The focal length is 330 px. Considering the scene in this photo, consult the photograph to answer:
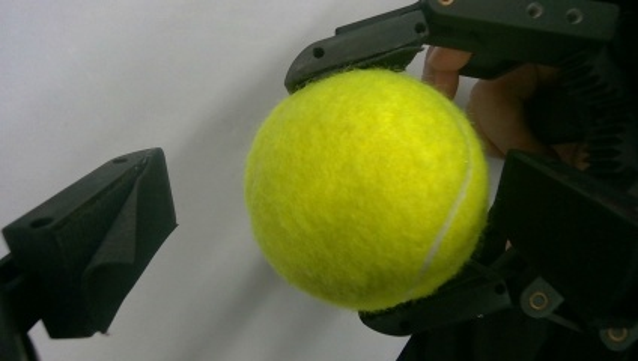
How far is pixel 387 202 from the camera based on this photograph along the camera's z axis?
0.08 metres

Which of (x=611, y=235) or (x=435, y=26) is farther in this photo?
(x=435, y=26)

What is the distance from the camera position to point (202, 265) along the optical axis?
158mm

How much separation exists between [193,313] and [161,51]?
13.7 cm

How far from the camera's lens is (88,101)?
152 mm

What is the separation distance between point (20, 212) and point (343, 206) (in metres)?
0.13

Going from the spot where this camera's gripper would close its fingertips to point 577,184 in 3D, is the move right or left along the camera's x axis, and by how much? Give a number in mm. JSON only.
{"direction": "right", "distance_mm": 52}

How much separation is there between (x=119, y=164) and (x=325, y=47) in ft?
0.29

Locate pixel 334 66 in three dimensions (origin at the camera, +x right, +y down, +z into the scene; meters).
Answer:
(0.006, -0.045, 0.129)

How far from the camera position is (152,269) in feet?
0.48

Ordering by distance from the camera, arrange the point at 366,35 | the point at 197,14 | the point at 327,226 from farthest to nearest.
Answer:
the point at 197,14 → the point at 366,35 → the point at 327,226

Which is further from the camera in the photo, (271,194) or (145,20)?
(145,20)

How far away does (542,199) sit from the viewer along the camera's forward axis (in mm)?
79

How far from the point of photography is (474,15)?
11.8 centimetres

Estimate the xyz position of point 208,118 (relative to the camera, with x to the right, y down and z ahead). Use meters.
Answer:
(-0.061, -0.034, 0.179)

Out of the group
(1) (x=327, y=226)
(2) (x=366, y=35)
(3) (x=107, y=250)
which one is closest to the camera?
(3) (x=107, y=250)

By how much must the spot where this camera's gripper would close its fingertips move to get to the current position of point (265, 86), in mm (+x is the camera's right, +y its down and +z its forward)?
(-38, -54, 94)

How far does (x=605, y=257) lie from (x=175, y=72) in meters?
0.19

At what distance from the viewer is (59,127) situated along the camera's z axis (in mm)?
144

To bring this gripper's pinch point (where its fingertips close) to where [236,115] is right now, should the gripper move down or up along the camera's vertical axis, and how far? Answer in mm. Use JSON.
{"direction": "up", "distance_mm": 33}

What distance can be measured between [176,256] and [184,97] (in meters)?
0.08

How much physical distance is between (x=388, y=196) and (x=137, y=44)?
16.2cm

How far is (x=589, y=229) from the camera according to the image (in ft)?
0.22

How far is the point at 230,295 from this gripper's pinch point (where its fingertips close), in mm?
94

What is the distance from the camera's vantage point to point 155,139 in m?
0.16

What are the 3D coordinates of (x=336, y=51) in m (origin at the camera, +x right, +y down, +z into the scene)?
(0.007, -0.051, 0.128)
